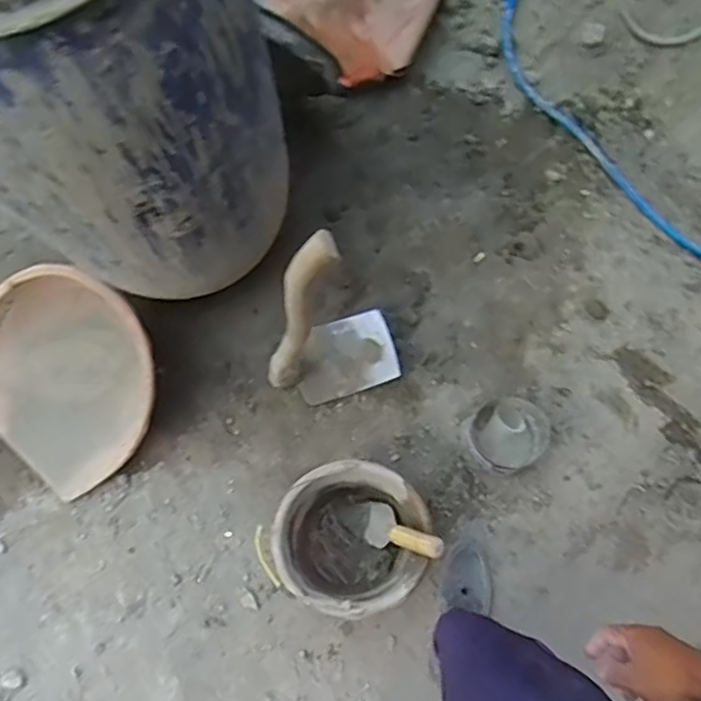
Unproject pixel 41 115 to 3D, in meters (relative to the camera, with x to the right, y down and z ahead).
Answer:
(-0.330, -0.252, 0.711)

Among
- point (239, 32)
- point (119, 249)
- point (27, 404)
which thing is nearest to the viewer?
point (239, 32)

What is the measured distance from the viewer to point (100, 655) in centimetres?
133.6

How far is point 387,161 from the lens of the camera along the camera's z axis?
174.0cm

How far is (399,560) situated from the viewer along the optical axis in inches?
51.02

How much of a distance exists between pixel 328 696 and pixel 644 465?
80.2cm

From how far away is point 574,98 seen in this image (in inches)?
66.01

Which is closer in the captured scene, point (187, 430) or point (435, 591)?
point (435, 591)

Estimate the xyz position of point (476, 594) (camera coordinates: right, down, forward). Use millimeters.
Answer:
(252, 486, 1294)

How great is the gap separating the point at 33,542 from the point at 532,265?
1.280 meters

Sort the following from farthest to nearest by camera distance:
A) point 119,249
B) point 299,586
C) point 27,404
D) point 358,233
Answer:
point 358,233
point 27,404
point 299,586
point 119,249

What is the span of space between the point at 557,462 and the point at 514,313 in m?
0.362

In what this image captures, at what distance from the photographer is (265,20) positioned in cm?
123.7

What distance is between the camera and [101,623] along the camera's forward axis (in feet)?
4.428

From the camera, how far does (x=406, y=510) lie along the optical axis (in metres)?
1.275

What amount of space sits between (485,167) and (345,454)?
813mm

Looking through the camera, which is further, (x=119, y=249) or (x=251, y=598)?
(x=251, y=598)

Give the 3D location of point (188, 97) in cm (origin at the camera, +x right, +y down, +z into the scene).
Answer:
(-19.6, -30.8, 80.3)

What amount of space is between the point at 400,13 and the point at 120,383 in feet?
3.846

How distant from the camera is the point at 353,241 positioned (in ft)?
5.281

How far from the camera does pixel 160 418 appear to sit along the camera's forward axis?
1453mm

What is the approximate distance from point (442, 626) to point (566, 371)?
28.84 inches

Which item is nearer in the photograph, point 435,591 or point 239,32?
point 239,32
